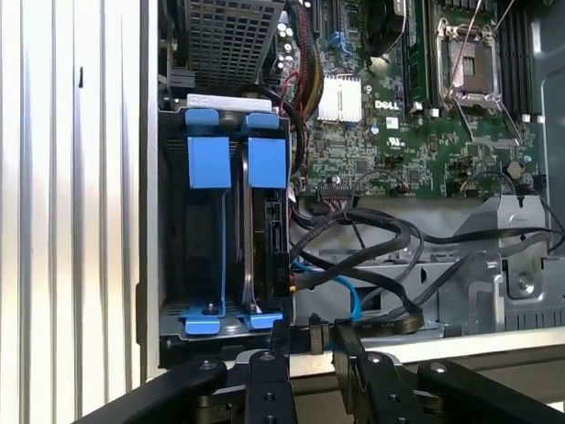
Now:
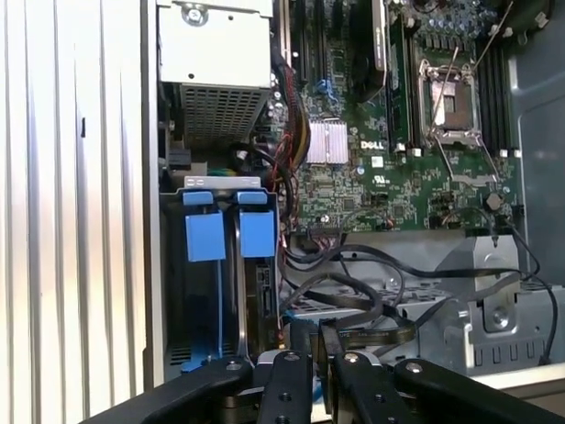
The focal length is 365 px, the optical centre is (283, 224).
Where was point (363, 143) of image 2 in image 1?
[377, 103]
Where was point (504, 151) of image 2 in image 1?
[527, 116]
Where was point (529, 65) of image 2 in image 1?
[553, 27]
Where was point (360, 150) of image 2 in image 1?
[374, 110]
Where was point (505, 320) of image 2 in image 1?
[531, 287]
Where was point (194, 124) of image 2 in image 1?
[199, 62]
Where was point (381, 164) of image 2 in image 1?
[396, 126]
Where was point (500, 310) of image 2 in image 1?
[525, 276]
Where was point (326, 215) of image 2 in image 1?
[337, 176]
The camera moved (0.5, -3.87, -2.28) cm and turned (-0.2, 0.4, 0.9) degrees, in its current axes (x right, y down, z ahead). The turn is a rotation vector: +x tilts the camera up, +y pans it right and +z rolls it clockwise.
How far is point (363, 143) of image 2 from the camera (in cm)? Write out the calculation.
In image 1: (377, 103)
Lens distortion: small
Corrected for the turn = (377, 103) rotated by (0.2, -0.4, -0.9) degrees = (372, 100)
Disparity in y = 100 - 143 = -43 px
Pixels from centre = 100 - 224 = -124 px
Depth = (focal length · move down - pixels from centre · move ahead) / disparity = (365 · (-3.87) - (-124) · (-2.28)) / (-43) = (-1412.55 - 282.72) / (-43) = -1695.27 / (-43) = 39.4 cm
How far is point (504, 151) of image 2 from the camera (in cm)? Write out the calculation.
In image 1: (527, 116)
Lens distortion: small
Corrected for the turn = (527, 116) rotated by (0.2, -0.4, -0.9) degrees = (522, 111)
Disparity in y = 111 - 151 = -40 px
Pixels from centre = 111 - 224 = -113 px
Depth = (focal length · move down - pixels from centre · move ahead) / disparity = (365 · (-3.87) - (-113) · (-2.28)) / (-40) = (-1412.55 - 257.64) / (-40) = -1670.19 / (-40) = 41.8 cm
